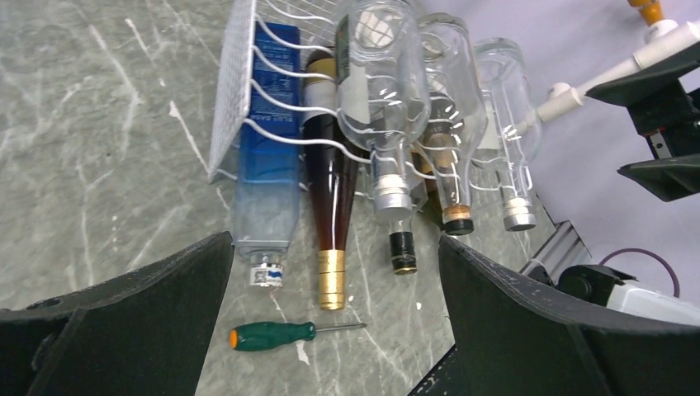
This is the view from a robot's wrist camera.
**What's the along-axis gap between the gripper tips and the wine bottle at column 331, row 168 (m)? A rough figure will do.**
0.21 metres.

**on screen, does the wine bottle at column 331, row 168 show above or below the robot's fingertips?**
Above.

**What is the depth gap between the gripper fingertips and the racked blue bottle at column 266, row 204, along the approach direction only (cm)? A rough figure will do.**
13 centimetres.

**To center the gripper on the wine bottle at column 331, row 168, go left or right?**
Left.

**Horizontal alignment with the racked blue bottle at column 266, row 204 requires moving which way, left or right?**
Left.

